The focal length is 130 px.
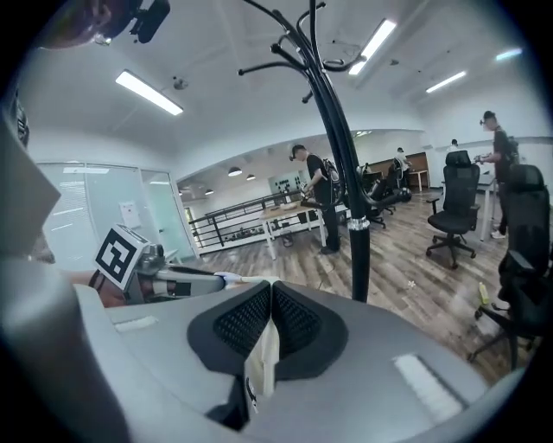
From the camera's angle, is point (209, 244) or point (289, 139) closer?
point (289, 139)

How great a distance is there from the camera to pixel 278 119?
8.162 ft

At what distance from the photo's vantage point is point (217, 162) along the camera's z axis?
107.35 inches

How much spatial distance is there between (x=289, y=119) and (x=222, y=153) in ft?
5.547

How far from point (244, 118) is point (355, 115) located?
2692mm

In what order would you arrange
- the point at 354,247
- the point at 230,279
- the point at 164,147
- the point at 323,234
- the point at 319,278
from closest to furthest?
the point at 230,279 → the point at 354,247 → the point at 319,278 → the point at 323,234 → the point at 164,147

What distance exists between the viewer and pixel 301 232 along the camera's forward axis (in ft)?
9.935

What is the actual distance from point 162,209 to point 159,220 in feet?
0.881

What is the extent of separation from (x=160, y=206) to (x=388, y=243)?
429.0 cm

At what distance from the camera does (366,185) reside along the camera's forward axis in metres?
1.725

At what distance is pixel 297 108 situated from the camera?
2409mm

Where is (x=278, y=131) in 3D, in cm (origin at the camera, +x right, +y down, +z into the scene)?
(9.4, -189.8, 256.8)

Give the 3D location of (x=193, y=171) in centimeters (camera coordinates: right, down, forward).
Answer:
(-195.9, -110.0, 276.1)

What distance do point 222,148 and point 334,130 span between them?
10.007 ft

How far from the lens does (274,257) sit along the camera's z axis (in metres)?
2.142

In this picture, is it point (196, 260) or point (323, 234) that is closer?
point (323, 234)

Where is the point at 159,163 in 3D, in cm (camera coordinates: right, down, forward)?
(-264.2, -124.7, 229.2)

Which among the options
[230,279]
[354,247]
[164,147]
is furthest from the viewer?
[164,147]

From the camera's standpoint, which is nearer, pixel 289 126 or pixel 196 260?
pixel 289 126

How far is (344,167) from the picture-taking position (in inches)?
10.09

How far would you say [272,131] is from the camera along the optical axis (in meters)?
2.563

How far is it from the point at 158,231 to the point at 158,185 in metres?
1.031

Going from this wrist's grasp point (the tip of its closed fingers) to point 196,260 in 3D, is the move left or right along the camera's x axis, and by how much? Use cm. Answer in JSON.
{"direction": "left", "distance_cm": 199.7}

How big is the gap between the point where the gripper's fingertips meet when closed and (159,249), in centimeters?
19.4

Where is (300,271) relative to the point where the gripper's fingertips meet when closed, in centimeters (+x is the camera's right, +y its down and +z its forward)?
(35.3, 66.9, 155.1)

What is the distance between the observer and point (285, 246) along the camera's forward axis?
8.313ft

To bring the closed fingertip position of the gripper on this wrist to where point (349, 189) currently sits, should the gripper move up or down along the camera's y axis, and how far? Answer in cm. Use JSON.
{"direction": "up", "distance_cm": 11.5}
